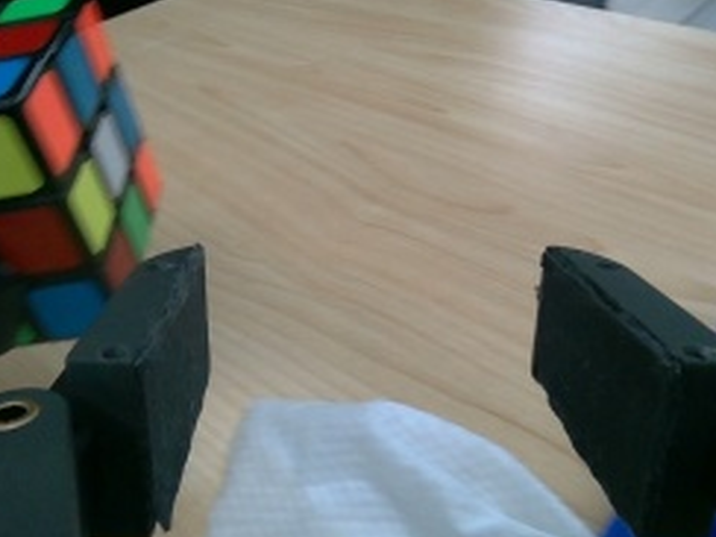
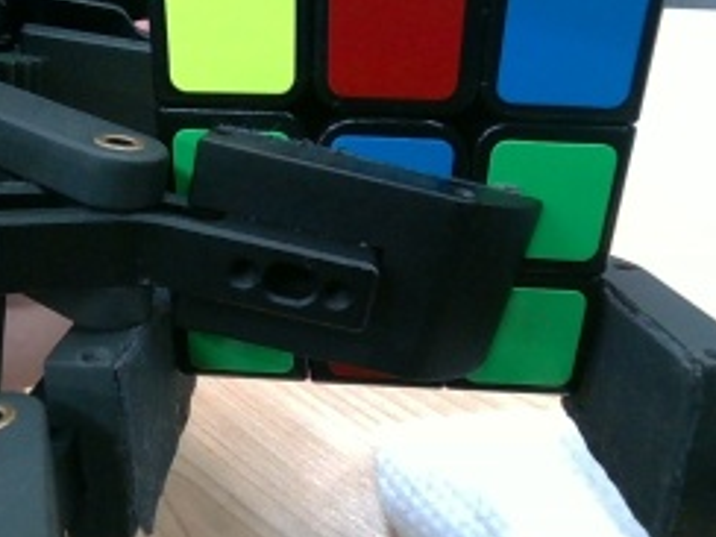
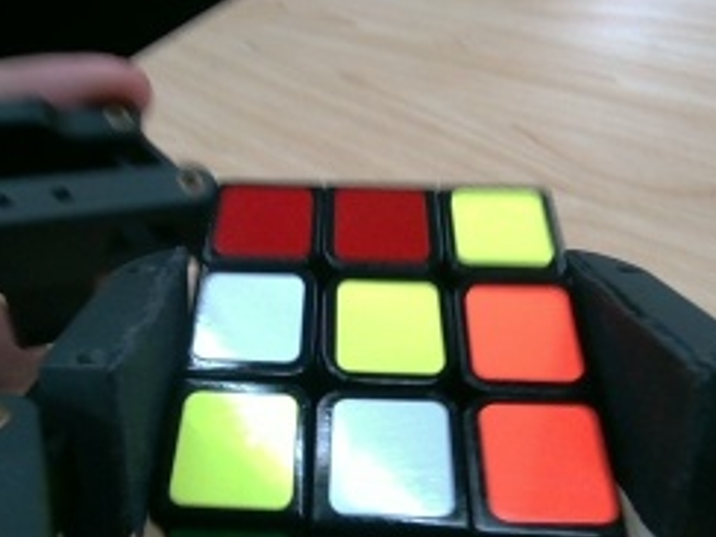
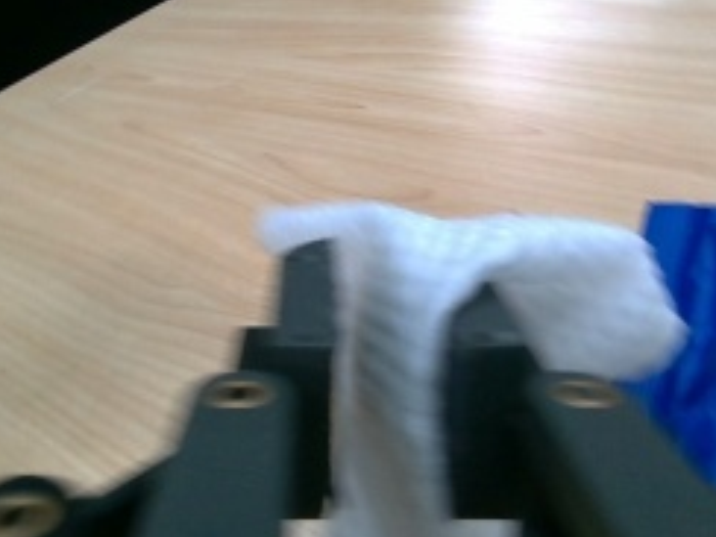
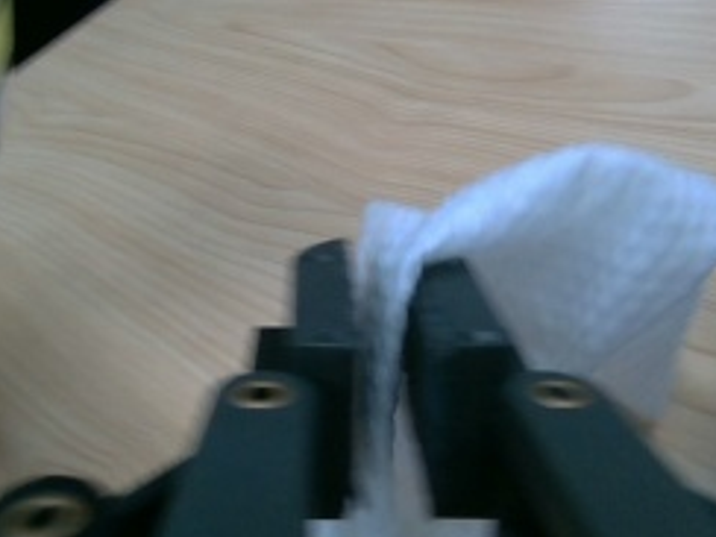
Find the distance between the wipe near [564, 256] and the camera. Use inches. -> roughly 4.2 inches
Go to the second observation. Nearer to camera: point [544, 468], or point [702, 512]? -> point [702, 512]
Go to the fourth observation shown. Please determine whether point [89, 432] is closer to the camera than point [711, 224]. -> no
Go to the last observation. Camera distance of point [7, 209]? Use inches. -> roughly 12.3 inches
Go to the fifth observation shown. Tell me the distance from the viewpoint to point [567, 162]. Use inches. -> roughly 4.0 inches
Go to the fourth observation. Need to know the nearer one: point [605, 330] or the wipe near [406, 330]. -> the wipe near [406, 330]
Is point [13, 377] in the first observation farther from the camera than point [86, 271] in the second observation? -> yes
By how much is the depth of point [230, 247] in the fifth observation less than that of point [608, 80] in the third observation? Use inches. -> 4.1 inches
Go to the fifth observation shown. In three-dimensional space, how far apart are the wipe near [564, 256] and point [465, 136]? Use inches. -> roughly 5.5 inches
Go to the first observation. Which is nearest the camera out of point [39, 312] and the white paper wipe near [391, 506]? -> point [39, 312]
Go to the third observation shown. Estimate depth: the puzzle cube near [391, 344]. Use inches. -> roughly 3.4 inches
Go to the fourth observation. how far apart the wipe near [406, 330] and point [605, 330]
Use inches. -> roughly 1.7 inches
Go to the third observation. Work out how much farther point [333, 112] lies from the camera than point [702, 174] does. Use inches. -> roughly 3.2 inches
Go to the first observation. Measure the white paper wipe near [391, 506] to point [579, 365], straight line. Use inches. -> roughly 4.4 inches
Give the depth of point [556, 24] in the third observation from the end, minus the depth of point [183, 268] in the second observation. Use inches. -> 12.6 inches
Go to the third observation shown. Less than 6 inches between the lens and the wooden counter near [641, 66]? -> no
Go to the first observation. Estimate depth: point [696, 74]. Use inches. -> roughly 14.8 inches
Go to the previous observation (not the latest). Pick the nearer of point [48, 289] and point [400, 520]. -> point [400, 520]
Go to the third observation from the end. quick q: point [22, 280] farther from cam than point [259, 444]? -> yes
